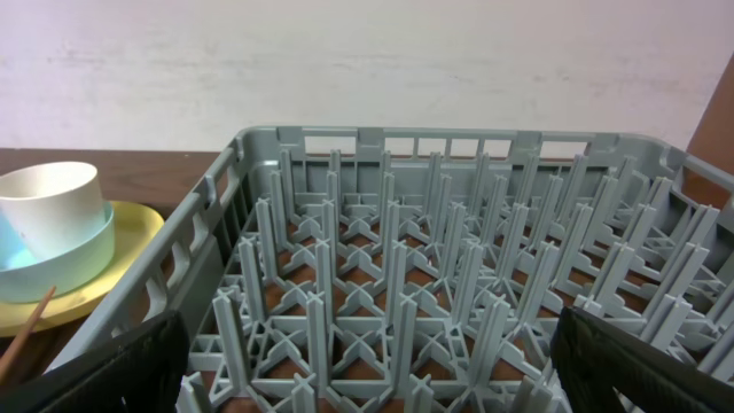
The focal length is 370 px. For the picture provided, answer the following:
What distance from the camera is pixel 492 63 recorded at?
1.762 ft

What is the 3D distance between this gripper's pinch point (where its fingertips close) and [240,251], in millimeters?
185

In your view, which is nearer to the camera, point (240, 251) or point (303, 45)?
point (240, 251)

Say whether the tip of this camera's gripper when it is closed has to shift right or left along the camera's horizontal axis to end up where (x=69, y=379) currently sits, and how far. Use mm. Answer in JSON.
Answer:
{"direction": "left", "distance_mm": 49}

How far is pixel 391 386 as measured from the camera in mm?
247

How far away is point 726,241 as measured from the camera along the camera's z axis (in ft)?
1.086

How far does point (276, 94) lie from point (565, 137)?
1.311ft

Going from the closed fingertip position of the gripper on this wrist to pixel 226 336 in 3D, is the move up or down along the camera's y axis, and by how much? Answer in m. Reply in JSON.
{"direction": "down", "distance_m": 0.046}

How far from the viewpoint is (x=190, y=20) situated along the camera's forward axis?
0.510 meters

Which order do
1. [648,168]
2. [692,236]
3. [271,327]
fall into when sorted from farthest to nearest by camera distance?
[648,168] → [692,236] → [271,327]

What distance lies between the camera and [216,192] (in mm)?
332

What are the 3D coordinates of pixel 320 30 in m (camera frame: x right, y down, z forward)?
(-0.060, -0.243, 0.516)

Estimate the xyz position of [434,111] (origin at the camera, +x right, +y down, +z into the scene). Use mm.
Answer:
(108, -143, 573)

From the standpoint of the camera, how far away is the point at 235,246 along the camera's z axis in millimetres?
372

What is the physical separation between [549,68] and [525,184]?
22.2 cm

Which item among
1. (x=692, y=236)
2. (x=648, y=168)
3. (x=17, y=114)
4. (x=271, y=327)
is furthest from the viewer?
(x=17, y=114)

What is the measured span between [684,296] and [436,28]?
421 millimetres

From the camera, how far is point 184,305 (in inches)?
10.39

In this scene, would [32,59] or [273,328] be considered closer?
[273,328]

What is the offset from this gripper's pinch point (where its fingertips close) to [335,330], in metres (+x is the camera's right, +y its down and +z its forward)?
(-0.021, 0.062, 0.190)

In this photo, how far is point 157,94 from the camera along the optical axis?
0.561 m

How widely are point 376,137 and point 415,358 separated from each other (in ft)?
0.787

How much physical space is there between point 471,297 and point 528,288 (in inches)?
1.86

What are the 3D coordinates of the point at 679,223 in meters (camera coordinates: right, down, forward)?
(0.331, 0.019, 0.385)

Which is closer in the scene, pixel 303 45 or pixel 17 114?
pixel 303 45

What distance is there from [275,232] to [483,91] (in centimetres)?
37.5

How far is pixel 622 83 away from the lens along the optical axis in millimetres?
549
